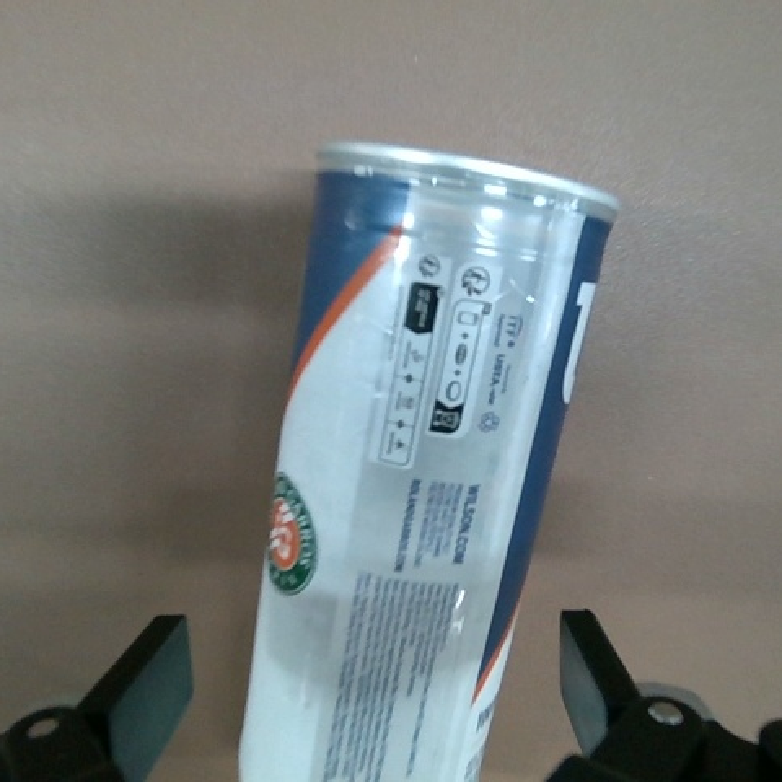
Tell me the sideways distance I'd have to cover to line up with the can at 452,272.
right: 0.7 inches

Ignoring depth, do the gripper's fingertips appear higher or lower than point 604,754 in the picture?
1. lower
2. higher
2.

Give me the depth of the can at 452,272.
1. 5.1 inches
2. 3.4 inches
1.

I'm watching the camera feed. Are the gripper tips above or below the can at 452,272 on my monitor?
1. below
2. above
1.

